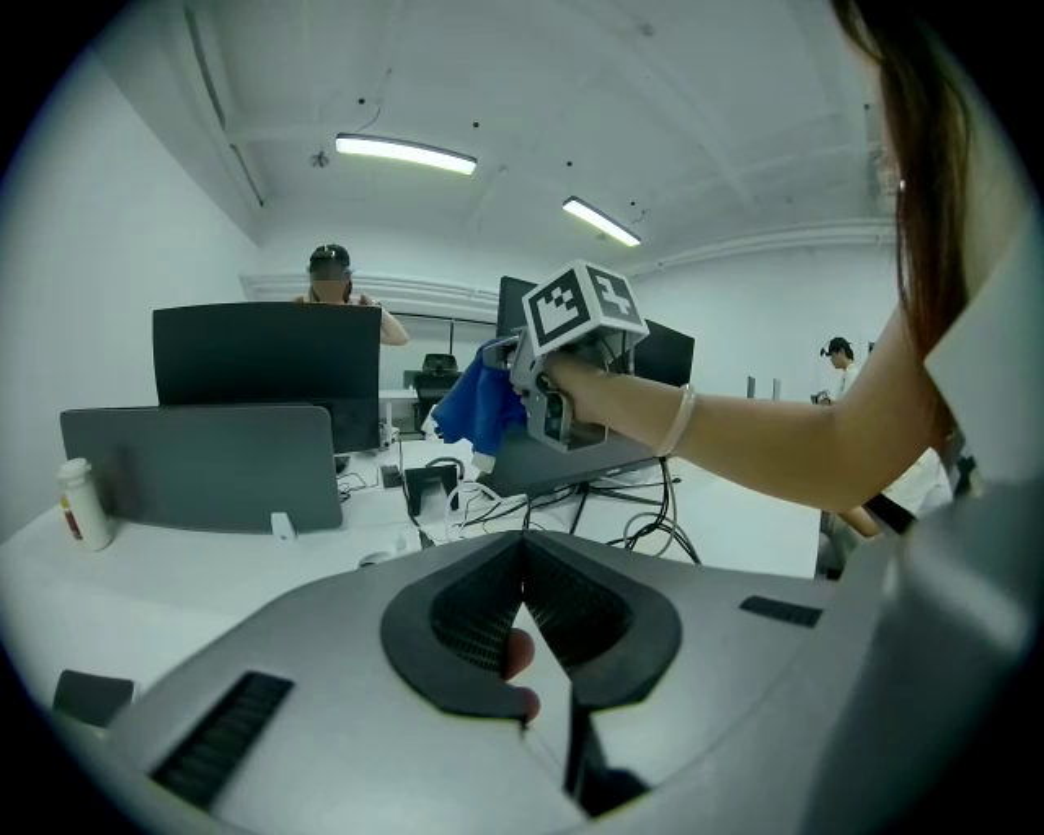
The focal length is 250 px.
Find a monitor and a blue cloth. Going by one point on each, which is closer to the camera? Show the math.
Monitor: at (317, 366), depth ≈ 47.2 cm
Blue cloth: at (480, 406), depth ≈ 30.9 cm
Depths: 30.9 < 47.2
Closer: blue cloth
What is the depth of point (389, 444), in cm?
87.4
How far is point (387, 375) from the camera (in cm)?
308.8
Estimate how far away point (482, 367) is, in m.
0.323
